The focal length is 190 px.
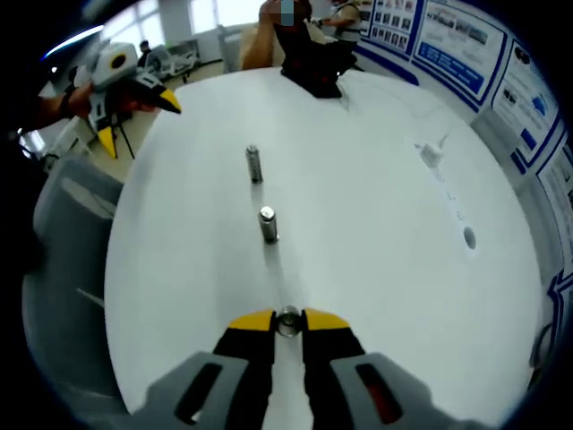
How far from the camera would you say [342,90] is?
0.401 meters

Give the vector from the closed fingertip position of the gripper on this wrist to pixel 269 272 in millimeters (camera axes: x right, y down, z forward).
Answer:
(-25, -9, 65)

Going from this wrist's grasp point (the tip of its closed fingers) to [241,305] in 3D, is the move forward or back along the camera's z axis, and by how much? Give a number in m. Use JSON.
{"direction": "forward", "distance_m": 0.048}

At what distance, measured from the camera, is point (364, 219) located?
0.728ft

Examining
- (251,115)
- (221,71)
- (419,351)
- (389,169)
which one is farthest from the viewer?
(221,71)

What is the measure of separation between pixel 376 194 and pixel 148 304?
33.0 cm

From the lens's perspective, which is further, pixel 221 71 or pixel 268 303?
pixel 221 71

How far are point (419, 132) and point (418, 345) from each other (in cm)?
44.0

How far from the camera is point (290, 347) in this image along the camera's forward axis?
0.509ft

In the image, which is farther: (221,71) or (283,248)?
(221,71)

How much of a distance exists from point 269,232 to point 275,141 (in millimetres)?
176

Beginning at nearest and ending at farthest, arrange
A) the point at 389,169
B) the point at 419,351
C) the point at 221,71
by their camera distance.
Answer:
the point at 419,351 < the point at 389,169 < the point at 221,71

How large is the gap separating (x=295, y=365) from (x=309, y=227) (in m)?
0.153

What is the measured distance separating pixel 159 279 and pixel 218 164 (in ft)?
0.597

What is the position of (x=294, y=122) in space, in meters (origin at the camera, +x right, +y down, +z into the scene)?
(0.008, -0.183, 0.312)

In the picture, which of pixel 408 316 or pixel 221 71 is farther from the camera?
pixel 221 71

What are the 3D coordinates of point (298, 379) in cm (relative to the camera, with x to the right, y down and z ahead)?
(0.9, 15.6, 13.8)

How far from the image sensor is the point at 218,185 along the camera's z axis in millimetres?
240

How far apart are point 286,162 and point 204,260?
171 millimetres

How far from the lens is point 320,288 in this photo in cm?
18.4

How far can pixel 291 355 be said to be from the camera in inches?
5.95

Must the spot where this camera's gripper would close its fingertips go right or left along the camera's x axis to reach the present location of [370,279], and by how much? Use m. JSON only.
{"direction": "right", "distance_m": 0.085}

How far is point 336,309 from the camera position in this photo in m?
0.174

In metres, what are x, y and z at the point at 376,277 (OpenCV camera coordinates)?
(0.097, 0.062, 0.189)

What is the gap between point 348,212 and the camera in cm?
22.5

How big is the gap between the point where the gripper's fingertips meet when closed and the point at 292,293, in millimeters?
56

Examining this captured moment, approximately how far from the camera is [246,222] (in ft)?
0.709
